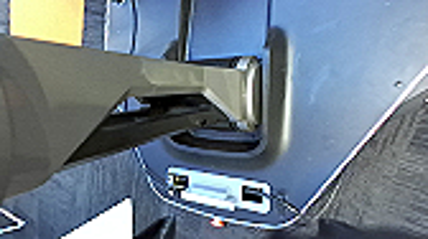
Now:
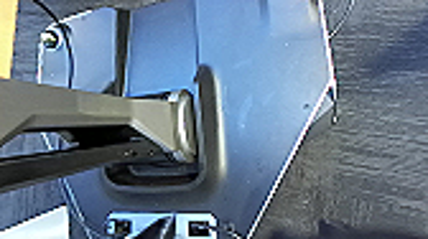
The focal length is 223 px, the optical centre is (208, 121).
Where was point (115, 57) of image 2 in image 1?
[180, 13]
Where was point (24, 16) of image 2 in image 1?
out of view
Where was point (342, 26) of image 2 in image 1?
out of view
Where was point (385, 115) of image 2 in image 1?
out of view
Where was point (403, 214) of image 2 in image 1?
out of view
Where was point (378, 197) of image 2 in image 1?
out of view
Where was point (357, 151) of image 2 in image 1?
out of view
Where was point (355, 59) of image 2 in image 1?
out of view
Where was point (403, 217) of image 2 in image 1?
out of view
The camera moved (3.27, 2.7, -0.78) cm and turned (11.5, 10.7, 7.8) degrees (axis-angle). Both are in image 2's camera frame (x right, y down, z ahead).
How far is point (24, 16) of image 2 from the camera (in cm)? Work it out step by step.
In image 1: out of view, so can't triangulate
Depth ≈ 97.5 cm
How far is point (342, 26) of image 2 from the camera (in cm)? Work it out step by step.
In image 1: out of view, so can't triangulate
Depth ≈ 61.4 cm
